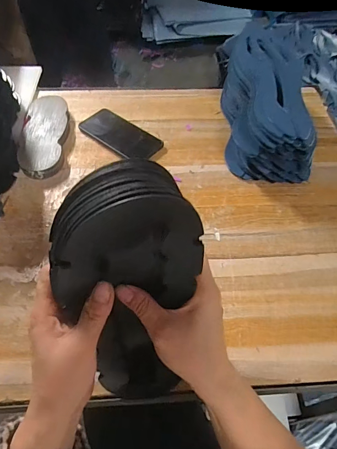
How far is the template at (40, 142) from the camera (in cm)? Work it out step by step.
Edge pixels: (50, 95), (36, 179)
Actual span ~ 15.5 cm
Span in the image = sqrt((50 - 36)**2 + (179 - 95)**2) = 85 px
Focal length ~ 330 px
Depth = focal length * actual span / span in the image = 330 * 15.5 / 85 = 60.2 cm
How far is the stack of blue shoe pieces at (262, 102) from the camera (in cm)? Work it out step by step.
Edge pixels: (265, 24), (271, 182)
Actual span ~ 28.3 cm
Span in the image = sqrt((271 - 265)**2 + (182 - 24)**2) = 158 px
Depth = focal length * actual span / span in the image = 330 * 28.3 / 158 = 59.1 cm
